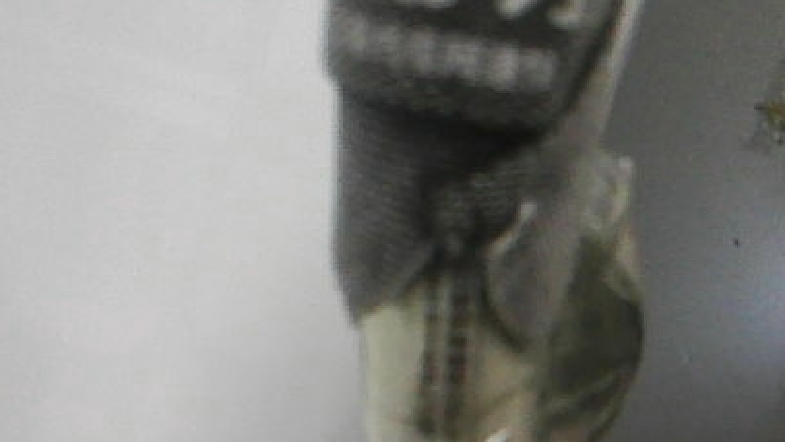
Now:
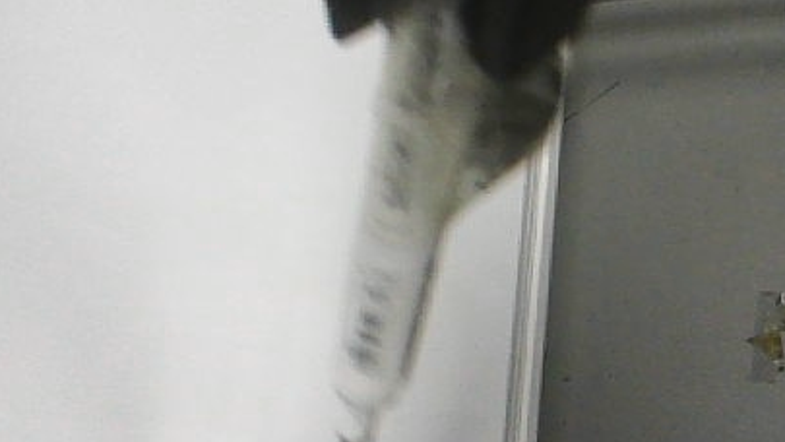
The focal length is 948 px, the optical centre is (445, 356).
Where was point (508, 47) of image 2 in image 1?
moved
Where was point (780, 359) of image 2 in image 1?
[782, 132]
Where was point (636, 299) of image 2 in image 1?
[653, 40]
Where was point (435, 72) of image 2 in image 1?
moved
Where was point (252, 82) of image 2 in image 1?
out of view
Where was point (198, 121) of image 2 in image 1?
out of view
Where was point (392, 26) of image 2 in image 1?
moved
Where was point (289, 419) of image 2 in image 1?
out of view
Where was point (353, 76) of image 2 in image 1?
out of view
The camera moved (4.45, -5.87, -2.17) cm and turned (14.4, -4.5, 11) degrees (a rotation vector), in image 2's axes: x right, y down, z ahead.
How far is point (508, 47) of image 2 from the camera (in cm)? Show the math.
Same point in image 1: it moved, so can't triangulate
Depth by eye ≈ 12.6 cm
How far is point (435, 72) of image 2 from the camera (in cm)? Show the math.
Same point in image 1: it moved, so can't triangulate
Depth by eye ≈ 13.0 cm
